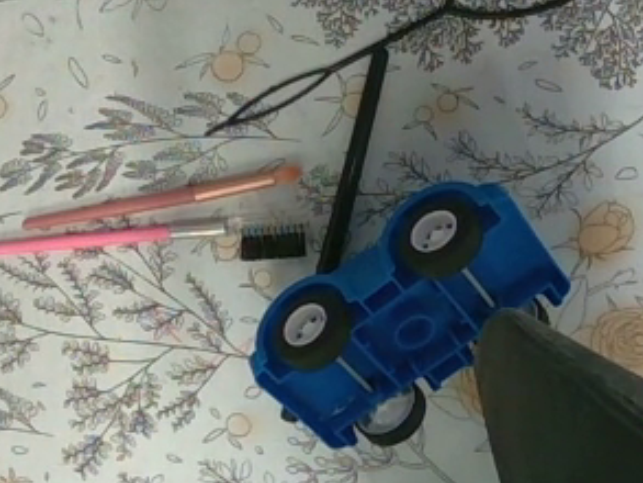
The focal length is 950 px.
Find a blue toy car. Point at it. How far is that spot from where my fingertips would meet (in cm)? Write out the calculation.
Where the fingertips would meet: pixel (205, 330), depth ≈ 14.9 cm
Blue toy car: pixel (374, 323), depth ≈ 29.7 cm
Ahead = object depth - fingertip depth = 29.7 - 14.9 = 14.8 cm
Right of the fingertips ≈ 5.2 cm
Down from the fingertips ≈ 1.6 cm
Distance = √(ahead² + right² + down²) = √(14.8² + 5.2² + 1.6²) = 15.8 cm
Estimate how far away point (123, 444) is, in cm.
35.6
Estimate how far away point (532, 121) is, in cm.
31.8
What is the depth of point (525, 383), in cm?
12.5
